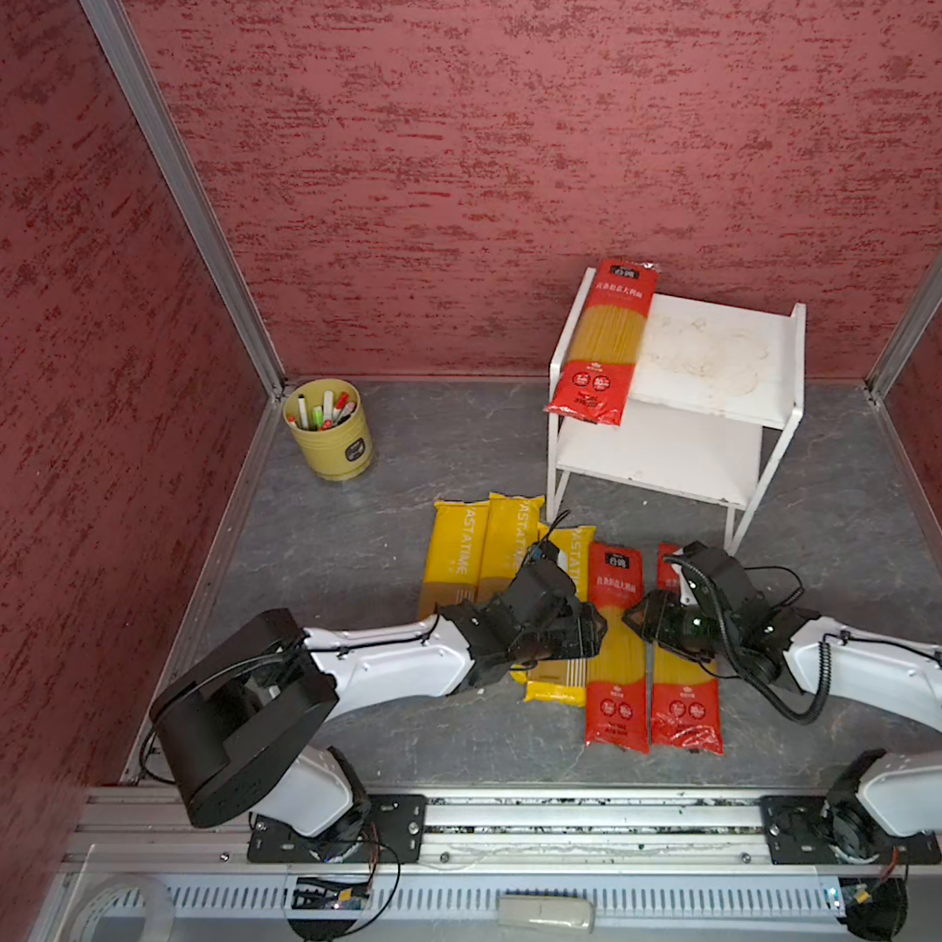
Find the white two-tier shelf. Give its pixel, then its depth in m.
(716, 402), 0.758 m
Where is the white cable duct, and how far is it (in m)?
(469, 903), 0.716 m
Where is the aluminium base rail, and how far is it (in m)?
(427, 831), 0.763 m
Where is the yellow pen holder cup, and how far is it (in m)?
(326, 416), 1.030 m
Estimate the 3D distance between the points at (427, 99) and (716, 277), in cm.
53.6
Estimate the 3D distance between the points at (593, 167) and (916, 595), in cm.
80.2
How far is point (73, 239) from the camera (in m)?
0.743
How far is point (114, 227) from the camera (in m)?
0.818
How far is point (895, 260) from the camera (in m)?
1.062
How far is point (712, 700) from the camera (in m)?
0.839
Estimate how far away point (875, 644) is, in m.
0.566
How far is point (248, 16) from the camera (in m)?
0.784
